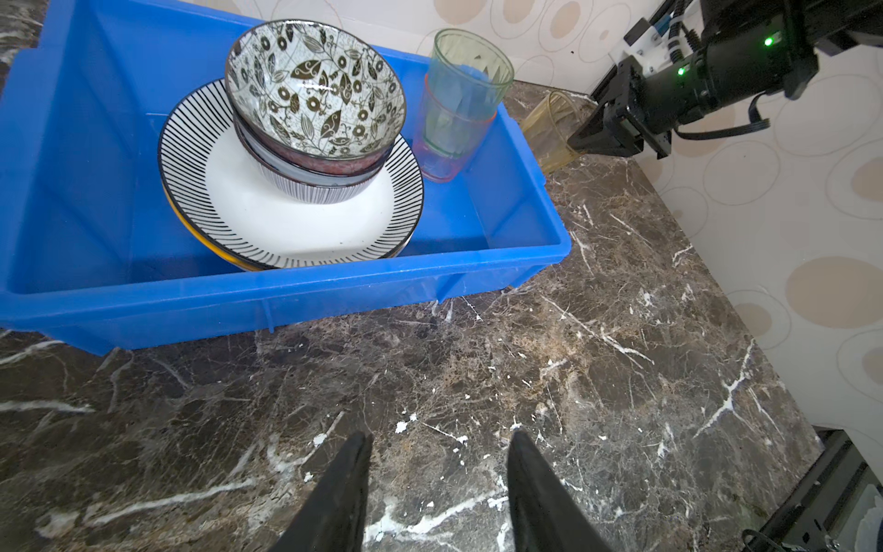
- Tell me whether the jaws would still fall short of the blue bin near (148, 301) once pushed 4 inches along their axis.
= no
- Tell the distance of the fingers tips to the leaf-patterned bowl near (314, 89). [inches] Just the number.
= 10.9
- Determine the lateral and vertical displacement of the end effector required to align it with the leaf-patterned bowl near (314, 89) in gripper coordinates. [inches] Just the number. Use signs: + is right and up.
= [-3.9, 4.0]
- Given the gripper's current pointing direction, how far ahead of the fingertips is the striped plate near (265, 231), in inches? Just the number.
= 7.1
